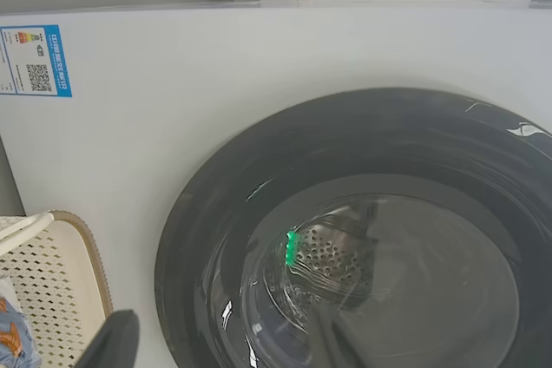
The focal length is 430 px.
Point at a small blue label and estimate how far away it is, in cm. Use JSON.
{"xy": [21, 50], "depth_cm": 41.7}
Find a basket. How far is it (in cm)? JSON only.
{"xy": [71, 278], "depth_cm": 52.1}
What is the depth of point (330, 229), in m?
0.495
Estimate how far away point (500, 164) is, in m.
0.341
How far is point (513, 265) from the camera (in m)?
0.403
